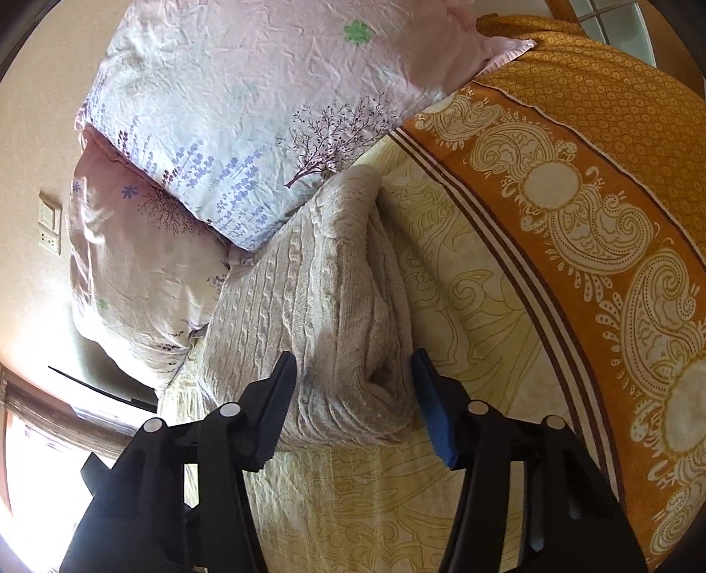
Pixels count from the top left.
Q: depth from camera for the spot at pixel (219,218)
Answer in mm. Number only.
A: 316
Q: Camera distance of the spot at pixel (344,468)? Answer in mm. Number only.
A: 149
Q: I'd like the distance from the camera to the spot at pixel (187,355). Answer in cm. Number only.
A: 48.7
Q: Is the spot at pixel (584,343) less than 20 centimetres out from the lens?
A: Yes.
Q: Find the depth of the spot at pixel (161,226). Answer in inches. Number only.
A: 12.3
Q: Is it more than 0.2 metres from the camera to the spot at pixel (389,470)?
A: No.
